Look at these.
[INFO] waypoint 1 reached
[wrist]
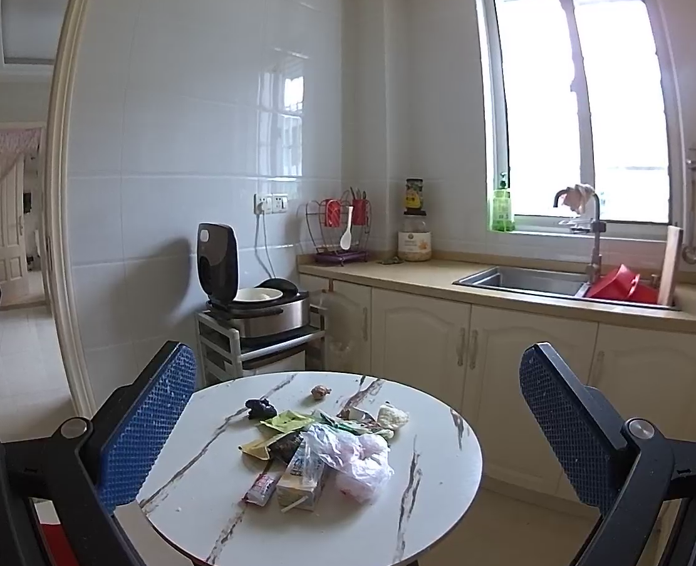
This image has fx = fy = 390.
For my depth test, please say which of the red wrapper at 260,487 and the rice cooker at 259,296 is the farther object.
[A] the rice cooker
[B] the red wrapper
[A] the rice cooker
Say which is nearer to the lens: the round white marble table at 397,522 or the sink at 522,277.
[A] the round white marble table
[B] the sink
[A] the round white marble table
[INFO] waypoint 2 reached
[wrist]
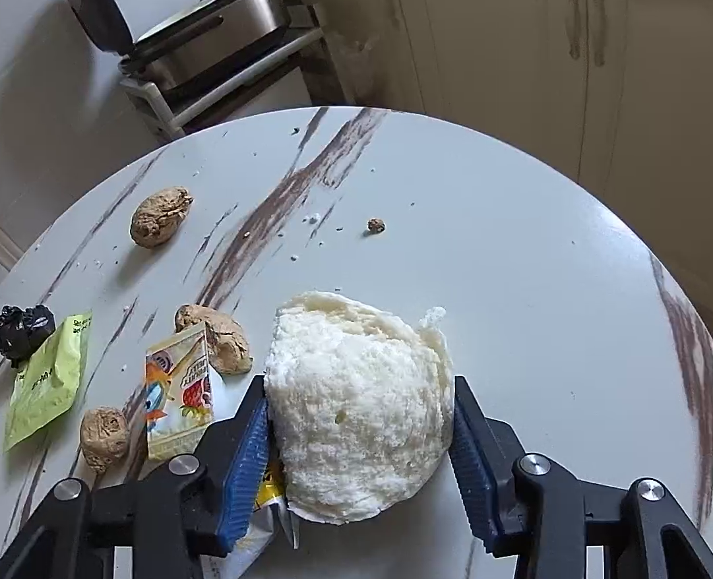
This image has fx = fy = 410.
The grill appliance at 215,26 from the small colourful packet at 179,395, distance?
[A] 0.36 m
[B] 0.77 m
[B] 0.77 m
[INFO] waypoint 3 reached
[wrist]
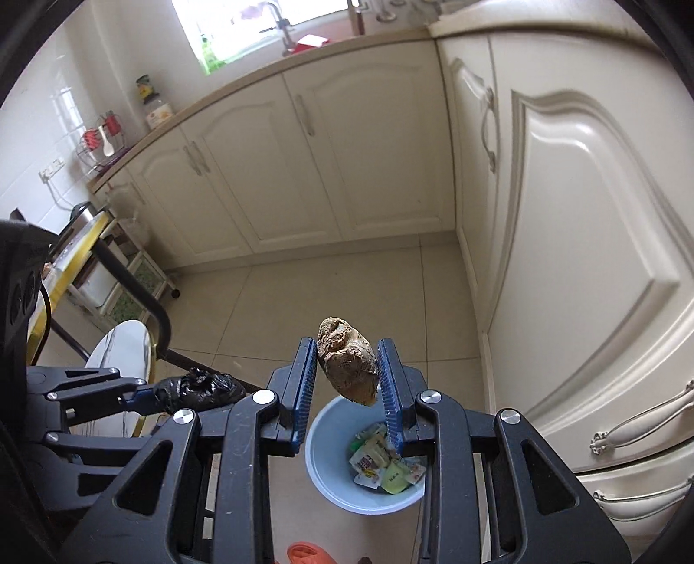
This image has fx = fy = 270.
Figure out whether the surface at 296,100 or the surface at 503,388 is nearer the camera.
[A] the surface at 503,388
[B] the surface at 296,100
[A] the surface at 503,388
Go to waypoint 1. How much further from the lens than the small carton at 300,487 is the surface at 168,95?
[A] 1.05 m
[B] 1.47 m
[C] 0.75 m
[C] 0.75 m
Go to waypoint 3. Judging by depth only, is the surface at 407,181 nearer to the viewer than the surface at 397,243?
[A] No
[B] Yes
[B] Yes
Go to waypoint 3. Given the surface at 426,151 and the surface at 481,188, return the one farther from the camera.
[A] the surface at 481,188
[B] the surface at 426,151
[B] the surface at 426,151
